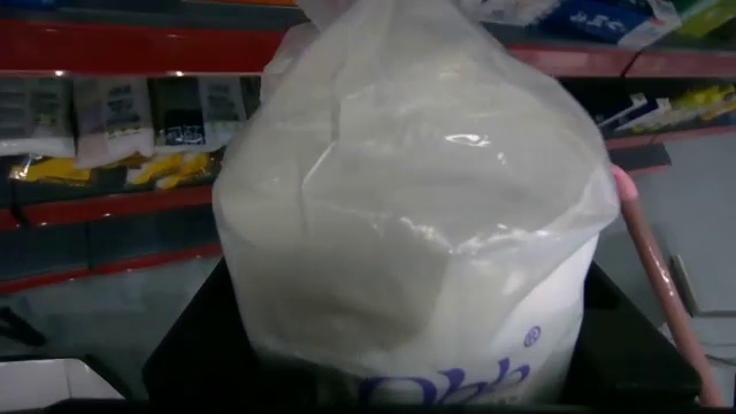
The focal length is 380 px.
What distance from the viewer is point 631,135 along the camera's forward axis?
3.884 feet

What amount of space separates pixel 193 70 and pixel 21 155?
45.0 centimetres

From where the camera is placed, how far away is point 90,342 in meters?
1.010

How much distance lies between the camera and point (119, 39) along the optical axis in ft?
0.944

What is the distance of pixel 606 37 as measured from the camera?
1.682 feet

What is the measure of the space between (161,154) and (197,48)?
0.347m

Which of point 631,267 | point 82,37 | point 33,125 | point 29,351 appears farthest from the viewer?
point 631,267

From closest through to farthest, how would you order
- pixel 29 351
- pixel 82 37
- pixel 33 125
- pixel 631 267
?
pixel 82 37
pixel 33 125
pixel 29 351
pixel 631 267

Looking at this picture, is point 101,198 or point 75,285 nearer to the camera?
point 101,198

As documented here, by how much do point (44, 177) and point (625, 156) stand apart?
199.8 cm

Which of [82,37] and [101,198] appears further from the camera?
[101,198]

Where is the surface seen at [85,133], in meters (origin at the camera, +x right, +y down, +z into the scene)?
(-0.434, -0.117, 0.595)

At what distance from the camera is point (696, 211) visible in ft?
6.766

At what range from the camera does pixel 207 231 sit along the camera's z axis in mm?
1038

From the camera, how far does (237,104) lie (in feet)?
2.129

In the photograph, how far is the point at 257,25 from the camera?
324mm

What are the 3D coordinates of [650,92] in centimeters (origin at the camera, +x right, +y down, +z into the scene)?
(80.7, -32.6, 105.7)

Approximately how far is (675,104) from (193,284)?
1.489 metres

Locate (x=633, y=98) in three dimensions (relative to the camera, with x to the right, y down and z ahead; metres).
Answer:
(0.730, -0.298, 1.018)

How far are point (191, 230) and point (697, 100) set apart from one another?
1.469m

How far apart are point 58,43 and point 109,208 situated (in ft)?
1.455

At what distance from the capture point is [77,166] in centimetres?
60.2
